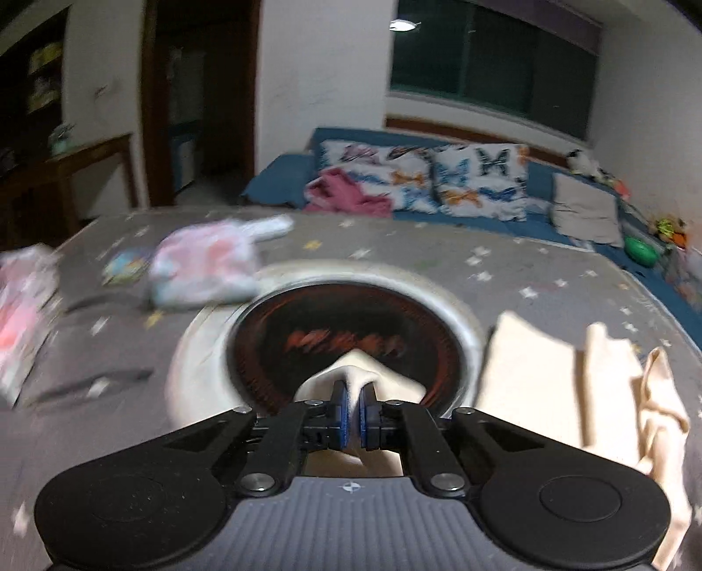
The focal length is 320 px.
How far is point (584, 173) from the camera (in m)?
1.771
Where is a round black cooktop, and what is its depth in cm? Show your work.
Location: (293, 334)
Edges: (227, 348), (460, 348)
Apparent span = 460 - 227 = 233 px
Physical span ≈ 22.9 cm
Depth = focal length * physical span / apparent span = 320 * 22.9 / 233 = 31.5 cm
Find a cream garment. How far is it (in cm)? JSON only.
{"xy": [596, 401], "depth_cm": 24.4}
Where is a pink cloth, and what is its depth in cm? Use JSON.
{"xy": [334, 191], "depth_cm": 141.4}
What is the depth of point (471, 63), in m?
2.006
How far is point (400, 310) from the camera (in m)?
0.359
